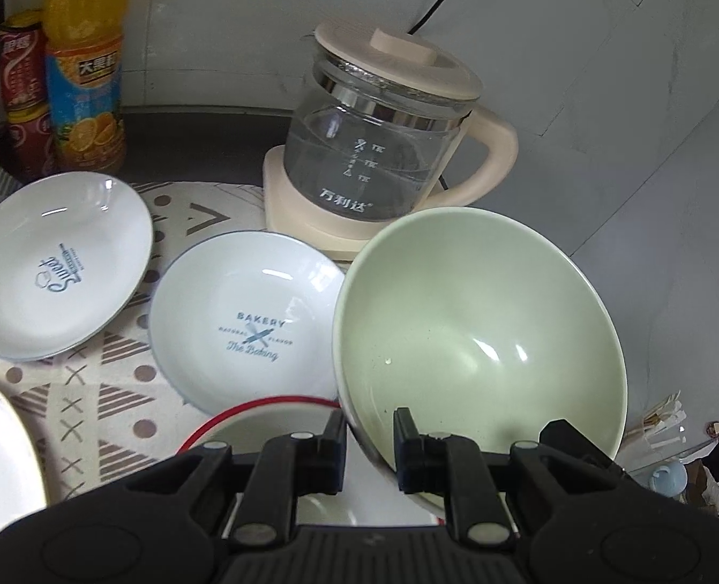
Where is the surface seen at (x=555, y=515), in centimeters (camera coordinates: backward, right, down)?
(-5.7, 3.5, 4.0)

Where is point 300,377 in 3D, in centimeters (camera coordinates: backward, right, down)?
(-31.0, -4.7, 6.7)

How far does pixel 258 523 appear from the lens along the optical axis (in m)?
0.06

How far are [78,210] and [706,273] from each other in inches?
40.01

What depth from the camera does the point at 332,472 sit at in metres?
0.10

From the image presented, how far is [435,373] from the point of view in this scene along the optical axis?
20.2cm

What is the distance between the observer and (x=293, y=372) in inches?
12.20

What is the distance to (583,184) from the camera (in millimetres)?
693

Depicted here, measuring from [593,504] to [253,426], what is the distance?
16.3 centimetres

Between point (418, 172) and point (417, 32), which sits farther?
point (417, 32)

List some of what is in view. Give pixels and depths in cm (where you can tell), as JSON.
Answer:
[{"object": "red-rimmed bowl", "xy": [269, 421], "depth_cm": 19.1}, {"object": "glass kettle", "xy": [386, 147]}, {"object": "Sweet plate", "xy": [54, 266], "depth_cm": 28.4}, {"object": "green bowl", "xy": [477, 330], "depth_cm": 21.5}, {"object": "Bakery plate", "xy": [247, 324], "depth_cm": 31.9}, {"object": "patterned cloth", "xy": [103, 389], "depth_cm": 24.9}]

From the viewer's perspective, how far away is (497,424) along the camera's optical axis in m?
0.19

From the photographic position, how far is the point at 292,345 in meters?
0.32

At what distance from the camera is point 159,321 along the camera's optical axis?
0.27 metres

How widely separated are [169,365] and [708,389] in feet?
3.01

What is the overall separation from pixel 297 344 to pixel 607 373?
0.23 m

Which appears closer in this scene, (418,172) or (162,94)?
(418,172)

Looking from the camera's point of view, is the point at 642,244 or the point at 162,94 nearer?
the point at 162,94
